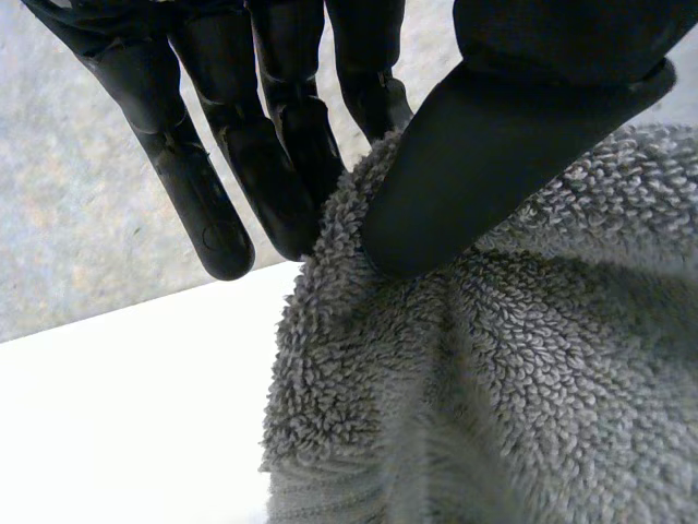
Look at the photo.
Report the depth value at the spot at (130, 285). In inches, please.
23.2

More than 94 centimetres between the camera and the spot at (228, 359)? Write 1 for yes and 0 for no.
0

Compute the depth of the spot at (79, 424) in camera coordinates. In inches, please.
15.4

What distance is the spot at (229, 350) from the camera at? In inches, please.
18.6

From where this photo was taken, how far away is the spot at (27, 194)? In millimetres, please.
518

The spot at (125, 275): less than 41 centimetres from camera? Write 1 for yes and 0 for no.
0

